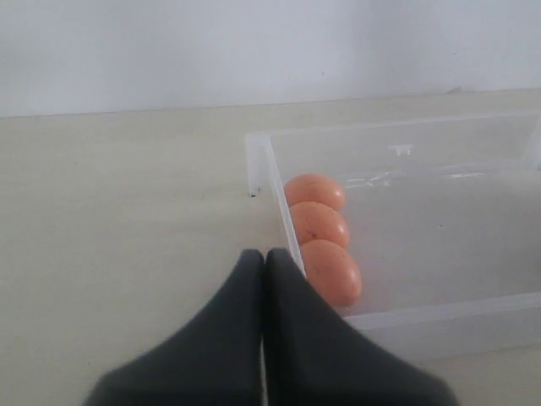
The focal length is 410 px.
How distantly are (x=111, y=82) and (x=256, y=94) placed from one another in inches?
7.27

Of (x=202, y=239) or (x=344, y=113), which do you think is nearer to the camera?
(x=202, y=239)

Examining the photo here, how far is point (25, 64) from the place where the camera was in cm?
50.6

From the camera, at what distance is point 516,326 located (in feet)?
0.822

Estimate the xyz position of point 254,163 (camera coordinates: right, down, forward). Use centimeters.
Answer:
(-1.3, -1.9, 38.2)

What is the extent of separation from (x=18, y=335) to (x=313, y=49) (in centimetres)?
42.9

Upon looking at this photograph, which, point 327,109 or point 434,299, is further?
point 327,109

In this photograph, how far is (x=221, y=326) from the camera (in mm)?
75

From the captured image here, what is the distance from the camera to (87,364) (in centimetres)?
25.9

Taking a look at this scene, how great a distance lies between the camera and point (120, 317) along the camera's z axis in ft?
0.941

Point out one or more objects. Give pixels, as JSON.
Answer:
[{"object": "clear box", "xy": [406, 325]}]

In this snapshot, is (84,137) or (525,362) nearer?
(525,362)

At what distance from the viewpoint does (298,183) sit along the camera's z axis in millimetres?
352

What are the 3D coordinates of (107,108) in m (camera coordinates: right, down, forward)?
(-0.212, -0.099, 0.549)

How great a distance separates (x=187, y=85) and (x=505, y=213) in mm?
388

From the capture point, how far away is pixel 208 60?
0.522 meters

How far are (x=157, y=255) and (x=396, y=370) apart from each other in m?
0.294

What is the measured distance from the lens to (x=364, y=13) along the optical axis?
507 millimetres
